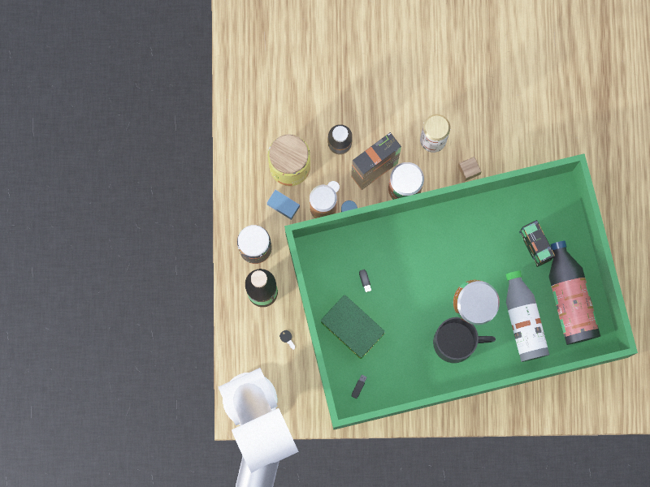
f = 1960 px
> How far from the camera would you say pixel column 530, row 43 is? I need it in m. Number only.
3.97
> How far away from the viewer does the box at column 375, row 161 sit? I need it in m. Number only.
3.74
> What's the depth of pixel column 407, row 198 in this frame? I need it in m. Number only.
3.80
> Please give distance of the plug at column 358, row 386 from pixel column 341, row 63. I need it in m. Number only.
0.65
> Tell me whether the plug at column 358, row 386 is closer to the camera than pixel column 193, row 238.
yes
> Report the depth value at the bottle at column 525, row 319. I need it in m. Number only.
3.83
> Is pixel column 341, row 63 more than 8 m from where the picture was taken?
no
